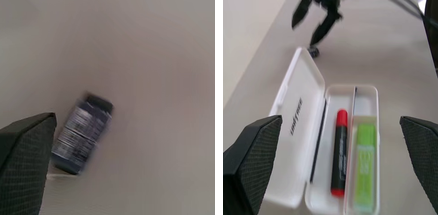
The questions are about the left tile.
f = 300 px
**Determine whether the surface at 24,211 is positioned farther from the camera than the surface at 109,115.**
No

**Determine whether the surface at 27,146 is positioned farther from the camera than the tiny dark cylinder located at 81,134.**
No

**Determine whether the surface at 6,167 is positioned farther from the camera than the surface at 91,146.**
No

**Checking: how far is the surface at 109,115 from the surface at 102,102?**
0.7 cm

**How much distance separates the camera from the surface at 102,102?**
12.0 cm

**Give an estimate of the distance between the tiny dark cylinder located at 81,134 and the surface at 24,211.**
4.4 cm

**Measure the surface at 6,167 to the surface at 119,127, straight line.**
5.5 cm

